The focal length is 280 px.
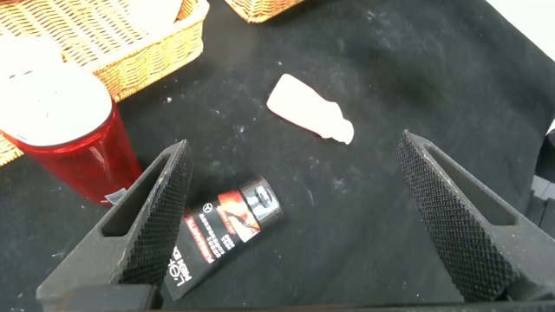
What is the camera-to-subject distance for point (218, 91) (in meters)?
0.35

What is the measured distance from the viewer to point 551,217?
45.7cm

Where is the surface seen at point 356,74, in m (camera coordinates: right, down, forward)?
(0.130, -0.122, 0.427)

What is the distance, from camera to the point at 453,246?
85 millimetres

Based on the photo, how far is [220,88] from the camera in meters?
0.35

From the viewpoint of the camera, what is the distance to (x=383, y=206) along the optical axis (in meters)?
0.35

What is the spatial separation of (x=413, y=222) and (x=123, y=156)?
33.7 centimetres

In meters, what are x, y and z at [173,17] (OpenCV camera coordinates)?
(-0.127, -0.177, 0.358)

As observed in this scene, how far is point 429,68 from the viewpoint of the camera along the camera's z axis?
0.48 meters

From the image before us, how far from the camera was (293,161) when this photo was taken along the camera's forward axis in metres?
0.34

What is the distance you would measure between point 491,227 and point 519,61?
69.0 centimetres

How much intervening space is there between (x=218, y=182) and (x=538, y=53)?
2.384ft

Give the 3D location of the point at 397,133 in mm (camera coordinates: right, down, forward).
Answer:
(182, -32, 405)

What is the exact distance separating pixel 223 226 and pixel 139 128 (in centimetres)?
14.6

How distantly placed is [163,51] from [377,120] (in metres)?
0.30

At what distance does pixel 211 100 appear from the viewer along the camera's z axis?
34.4cm

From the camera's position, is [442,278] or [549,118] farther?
[549,118]

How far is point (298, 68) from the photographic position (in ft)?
1.31

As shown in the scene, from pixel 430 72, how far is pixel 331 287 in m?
0.39

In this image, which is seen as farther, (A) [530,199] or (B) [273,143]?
(A) [530,199]

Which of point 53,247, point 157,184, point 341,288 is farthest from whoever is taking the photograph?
point 341,288

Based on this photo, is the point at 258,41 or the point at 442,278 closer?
the point at 442,278

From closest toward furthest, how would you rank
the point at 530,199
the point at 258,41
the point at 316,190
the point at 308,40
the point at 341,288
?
the point at 341,288 < the point at 316,190 < the point at 258,41 < the point at 308,40 < the point at 530,199
